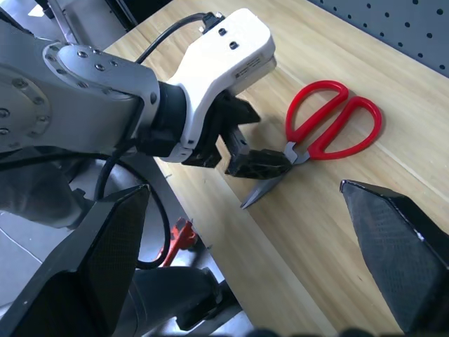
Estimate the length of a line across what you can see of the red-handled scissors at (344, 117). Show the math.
Real span ≈ 9.2 cm
Edges: (285, 126), (380, 112)
Apparent span = √((380 − 285)² + (126 − 112)²) = 96 px
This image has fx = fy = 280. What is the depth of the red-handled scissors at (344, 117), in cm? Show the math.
Depth = focal length × real span ÷ apparent span = 280 × 9.2 ÷ 96 = 26.8 cm
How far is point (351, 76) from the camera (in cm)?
30.5
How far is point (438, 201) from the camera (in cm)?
22.6
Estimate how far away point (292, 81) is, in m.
0.327
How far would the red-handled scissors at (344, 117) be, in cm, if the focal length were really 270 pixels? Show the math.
Depth = focal length × real span ÷ apparent span = 270 × 9.2 ÷ 96 = 25.9 cm
